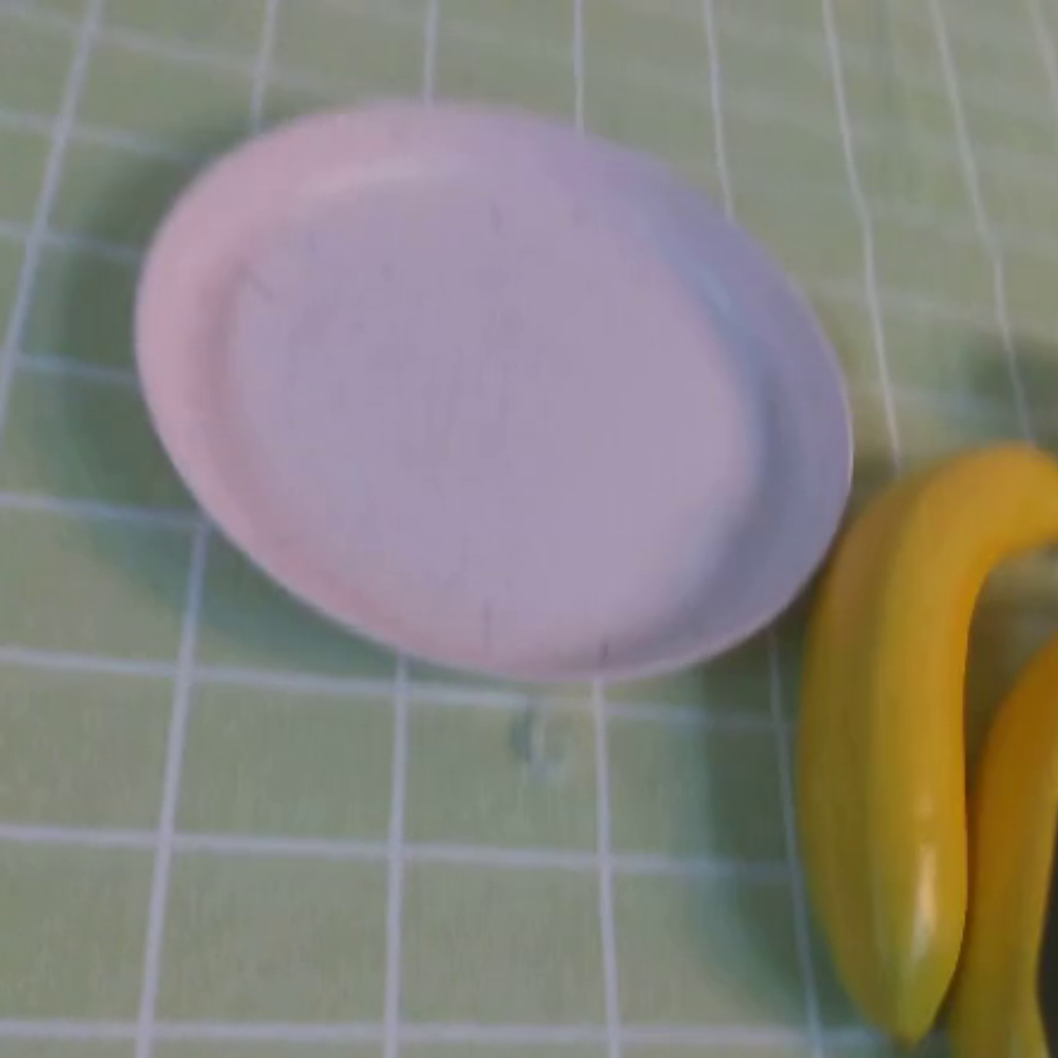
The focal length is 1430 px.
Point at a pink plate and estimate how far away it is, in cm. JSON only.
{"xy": [475, 375], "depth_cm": 37.9}
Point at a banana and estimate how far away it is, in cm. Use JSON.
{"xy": [887, 630], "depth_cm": 34.0}
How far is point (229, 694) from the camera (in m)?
0.317
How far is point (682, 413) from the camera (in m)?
0.394
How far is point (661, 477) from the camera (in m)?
0.381
